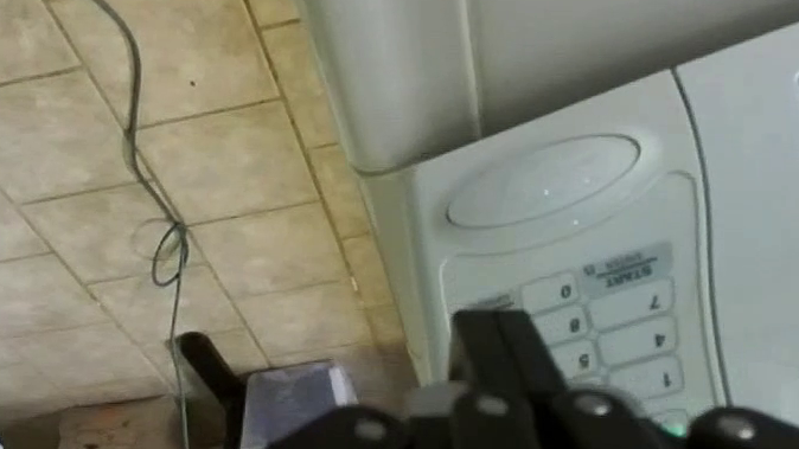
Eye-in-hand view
What's the distance from my viewpoint to the START key? Answer in cm. A rough figure will do. Reply in plain English. -> Depth: 26 cm.
What is the direct line distance between the START key seen at (625, 270) and the large oval button seen at (545, 180)? Answer in cm. A rough figure will do. Reply in plain English. -> It comes to 4 cm.
I need the length of the large oval button. Answer in cm. A rough figure will do. Reply in plain English. -> It measures roughly 6 cm.
Please report the distance between the lens and the keypad. Answer in cm. A rough figure will do. Reply in plain English. -> 25 cm.
